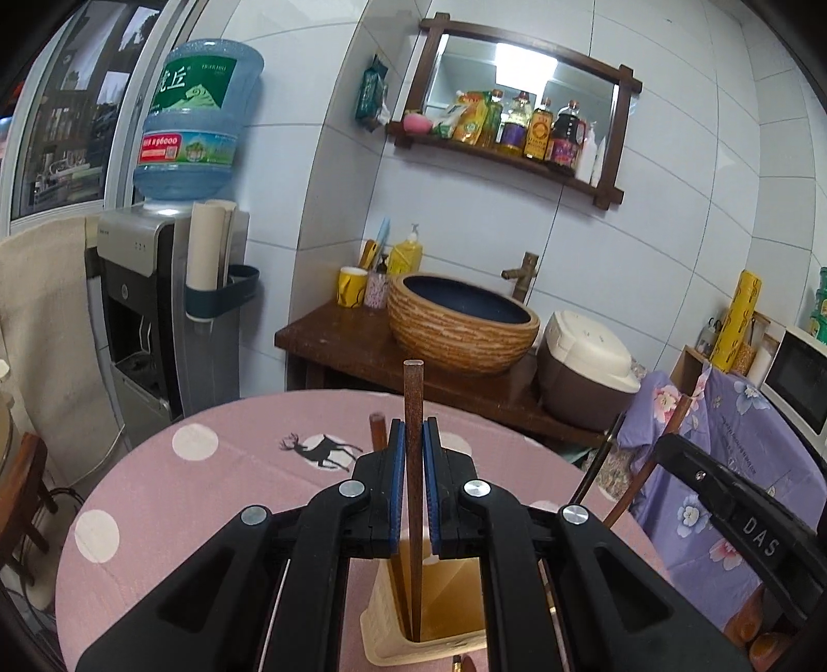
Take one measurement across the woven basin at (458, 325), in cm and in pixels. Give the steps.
True size ≈ 33.4 cm
Edge pixels: (388, 303), (528, 348)
Apparent size = √((528 − 388)² + (348 − 303)²) = 147 px
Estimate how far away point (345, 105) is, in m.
0.581
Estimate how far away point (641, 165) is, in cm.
72.3
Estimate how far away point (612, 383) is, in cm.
52.8
